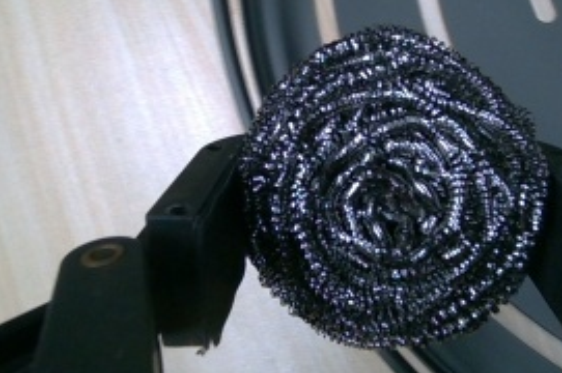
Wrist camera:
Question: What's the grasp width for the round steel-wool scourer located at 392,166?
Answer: 1.8 in.

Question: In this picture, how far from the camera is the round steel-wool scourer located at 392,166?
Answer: 2.5 in.

